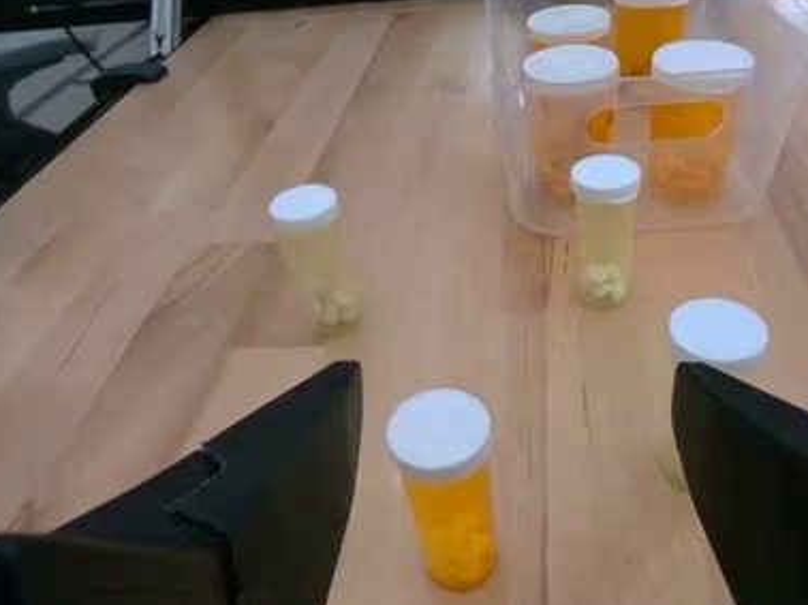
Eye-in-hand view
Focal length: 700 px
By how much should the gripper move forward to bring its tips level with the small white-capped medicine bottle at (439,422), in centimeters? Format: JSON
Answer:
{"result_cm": 4.7}
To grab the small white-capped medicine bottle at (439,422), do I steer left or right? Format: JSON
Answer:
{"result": "left"}
